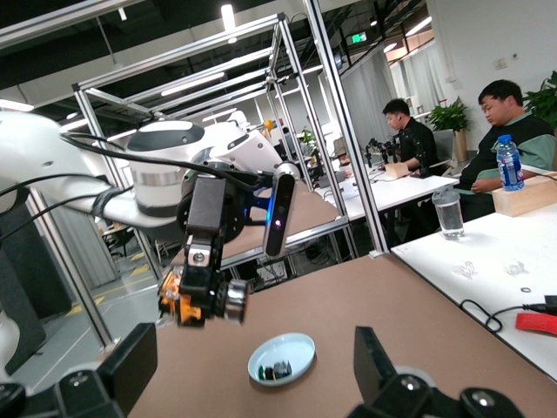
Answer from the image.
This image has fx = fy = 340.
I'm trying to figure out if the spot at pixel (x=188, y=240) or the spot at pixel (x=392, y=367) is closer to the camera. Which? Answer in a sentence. The spot at pixel (x=392, y=367) is closer to the camera.
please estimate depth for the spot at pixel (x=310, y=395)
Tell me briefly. Somewhere near 74.2 cm.
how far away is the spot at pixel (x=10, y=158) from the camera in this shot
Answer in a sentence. It's about 48.3 cm away.
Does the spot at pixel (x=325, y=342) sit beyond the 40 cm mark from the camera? Yes
